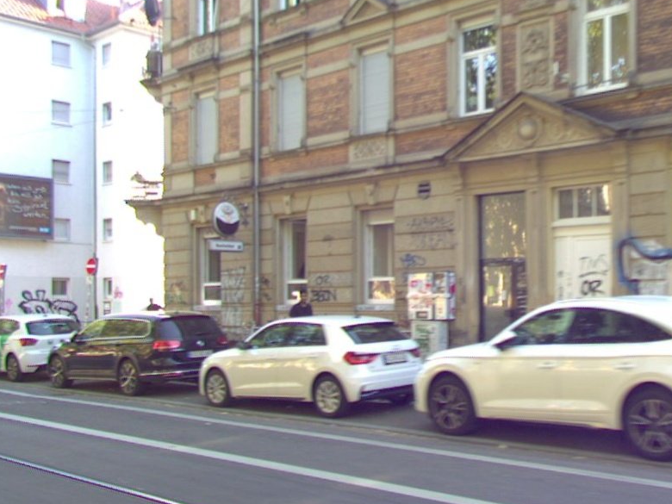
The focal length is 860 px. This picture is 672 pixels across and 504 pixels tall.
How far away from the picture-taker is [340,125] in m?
21.7

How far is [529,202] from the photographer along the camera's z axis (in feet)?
56.5

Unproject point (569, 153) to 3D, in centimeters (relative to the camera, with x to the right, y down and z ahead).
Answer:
(460, -189, 1652)

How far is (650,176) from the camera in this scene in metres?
15.2

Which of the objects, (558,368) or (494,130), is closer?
(558,368)

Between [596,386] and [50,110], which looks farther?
[50,110]

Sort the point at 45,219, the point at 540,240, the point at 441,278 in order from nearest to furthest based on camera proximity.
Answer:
the point at 540,240 → the point at 441,278 → the point at 45,219

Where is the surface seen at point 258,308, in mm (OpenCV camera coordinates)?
(-2043, 1493, 23666)

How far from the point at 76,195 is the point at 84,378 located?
2753 cm

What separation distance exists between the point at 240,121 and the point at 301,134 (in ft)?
8.00

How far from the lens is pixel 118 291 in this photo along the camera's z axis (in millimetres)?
41706

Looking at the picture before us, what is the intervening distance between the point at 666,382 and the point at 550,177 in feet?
30.1

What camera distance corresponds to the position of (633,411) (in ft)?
28.2

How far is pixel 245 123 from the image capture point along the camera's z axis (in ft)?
79.6

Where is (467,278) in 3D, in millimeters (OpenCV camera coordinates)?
(2861, 559, 18405)

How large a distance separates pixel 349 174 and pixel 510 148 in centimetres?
481

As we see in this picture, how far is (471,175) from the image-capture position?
1844 centimetres

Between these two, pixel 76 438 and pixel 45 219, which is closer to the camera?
pixel 76 438

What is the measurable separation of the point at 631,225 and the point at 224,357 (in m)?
7.67

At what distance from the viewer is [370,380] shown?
1204 centimetres

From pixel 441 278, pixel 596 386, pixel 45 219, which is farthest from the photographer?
pixel 45 219

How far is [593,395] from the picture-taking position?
8.84 m

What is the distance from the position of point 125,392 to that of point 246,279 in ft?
26.7
